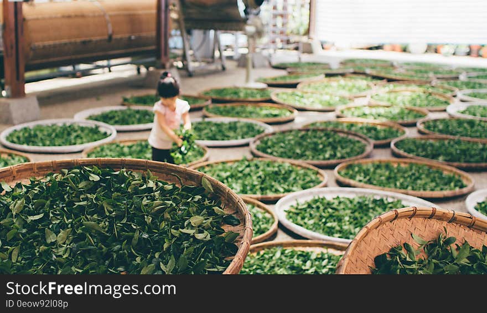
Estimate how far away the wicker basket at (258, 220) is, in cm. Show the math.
Edge pixels: (246, 196), (256, 243)
Actual size ~ 29.6 cm
Apparent size = sqrt((256 - 246)**2 + (243 - 196)**2) = 48 px
Focal length ~ 510 px
Depth = focal length * actual size / apparent size = 510 * 29.6 / 48 = 314.5 cm
